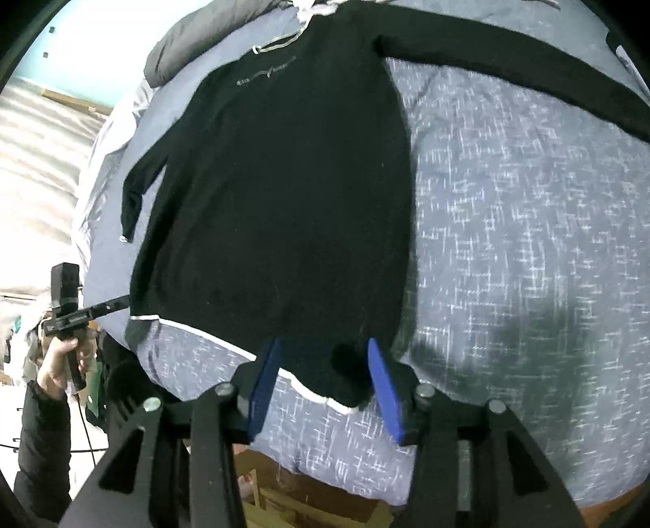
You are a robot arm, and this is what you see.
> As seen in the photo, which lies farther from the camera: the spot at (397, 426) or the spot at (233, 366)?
the spot at (233, 366)
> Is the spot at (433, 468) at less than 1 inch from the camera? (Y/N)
N
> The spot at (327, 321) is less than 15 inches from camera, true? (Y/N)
Y
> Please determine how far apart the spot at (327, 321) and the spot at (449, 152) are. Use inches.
6.6 inches
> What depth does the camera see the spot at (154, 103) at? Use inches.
28.7 inches
